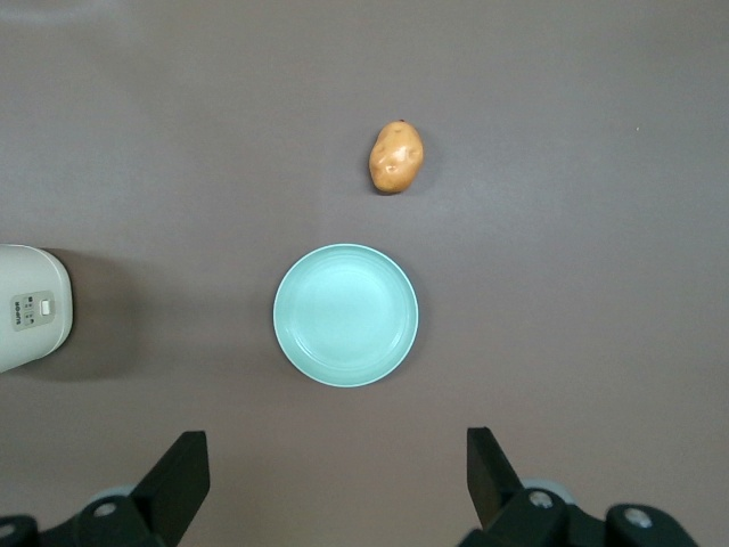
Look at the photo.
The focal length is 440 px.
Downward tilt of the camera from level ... 85°
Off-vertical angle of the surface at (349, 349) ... 89°
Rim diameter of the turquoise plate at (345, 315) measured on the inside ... 18.4 centimeters
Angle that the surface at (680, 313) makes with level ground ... 0°
